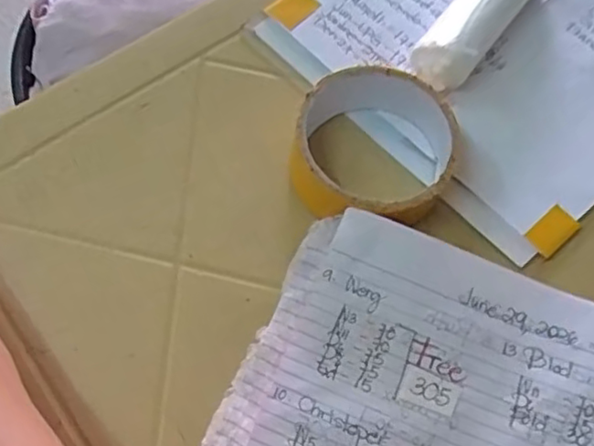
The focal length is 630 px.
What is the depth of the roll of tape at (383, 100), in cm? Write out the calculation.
Endpoints: (291, 148), (459, 147)
Actual span: about 9.0 cm
Span in the image = sqrt((459 - 291)^2 + (148 - 147)^2) = 168 px
Distance from the camera = focal length * actual span / span in the image = 630 * 9.0 / 168 = 33.8 cm
